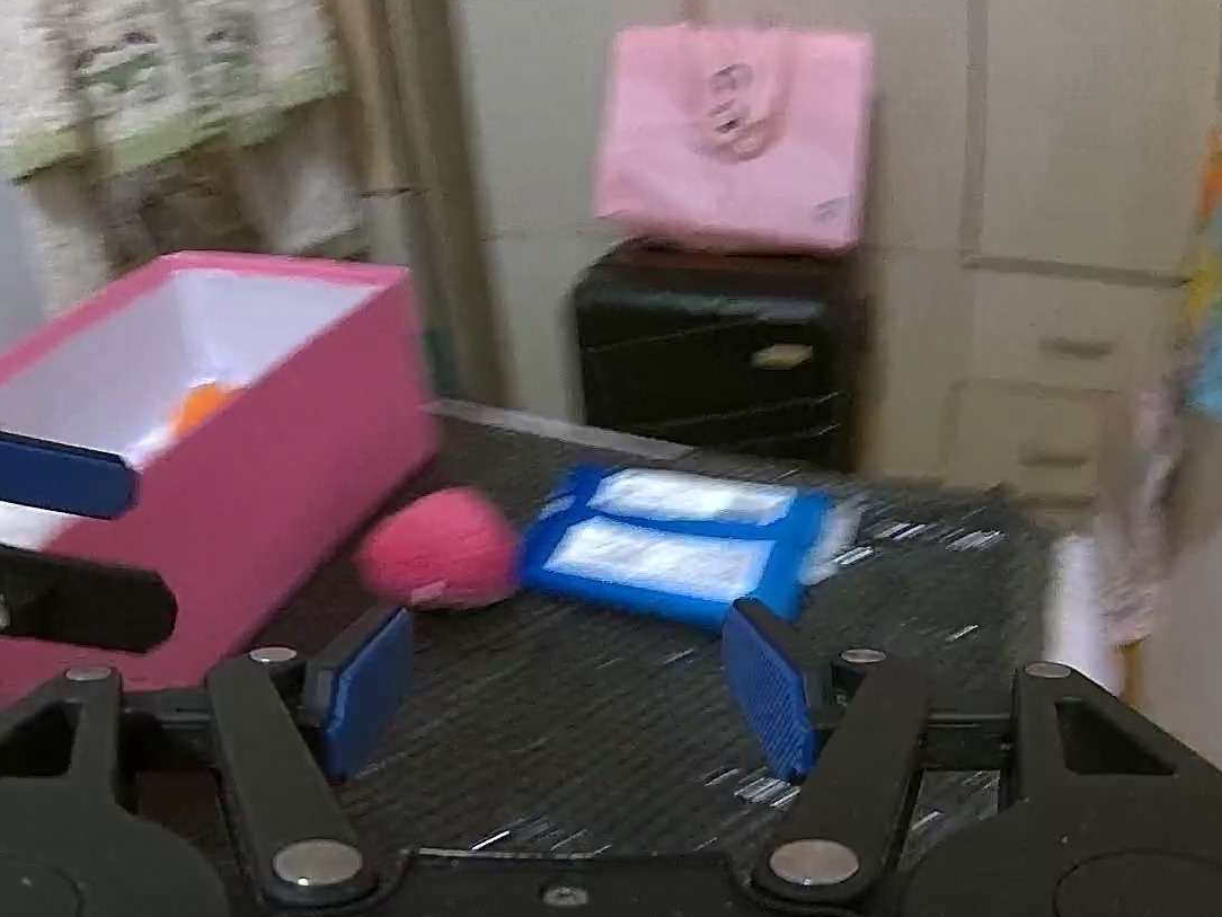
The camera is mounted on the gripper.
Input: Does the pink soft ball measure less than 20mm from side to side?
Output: no
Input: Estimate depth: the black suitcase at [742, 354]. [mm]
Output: about 942mm
